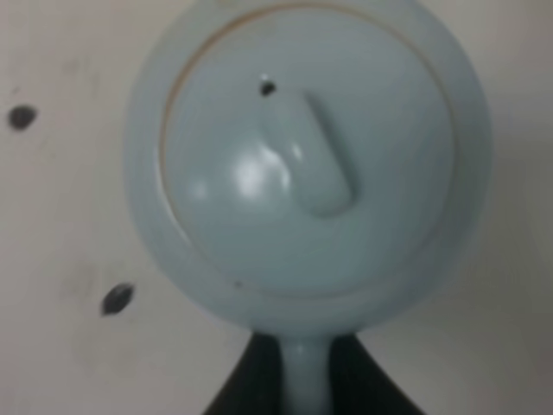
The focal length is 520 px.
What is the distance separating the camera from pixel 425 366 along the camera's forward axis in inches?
10.19

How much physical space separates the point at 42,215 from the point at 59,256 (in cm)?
1.8

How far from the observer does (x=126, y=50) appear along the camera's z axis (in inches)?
8.36

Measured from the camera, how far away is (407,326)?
254 mm

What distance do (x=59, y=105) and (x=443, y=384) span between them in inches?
8.55

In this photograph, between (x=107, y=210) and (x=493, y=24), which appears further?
(x=493, y=24)

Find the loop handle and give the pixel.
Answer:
[305, 367]

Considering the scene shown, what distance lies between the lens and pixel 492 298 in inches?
10.25

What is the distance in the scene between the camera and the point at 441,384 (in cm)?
26.3

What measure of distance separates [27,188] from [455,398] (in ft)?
0.718

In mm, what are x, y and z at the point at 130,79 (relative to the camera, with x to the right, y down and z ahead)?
(-60, -52, 214)

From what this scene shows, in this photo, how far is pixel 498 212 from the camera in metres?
0.255

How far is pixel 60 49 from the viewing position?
0.208m

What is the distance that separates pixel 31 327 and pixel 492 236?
21.1cm

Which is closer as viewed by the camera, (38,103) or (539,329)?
(38,103)

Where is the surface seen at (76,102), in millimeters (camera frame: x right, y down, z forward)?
(-81, -42, 211)

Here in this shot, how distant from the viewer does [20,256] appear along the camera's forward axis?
0.707 feet
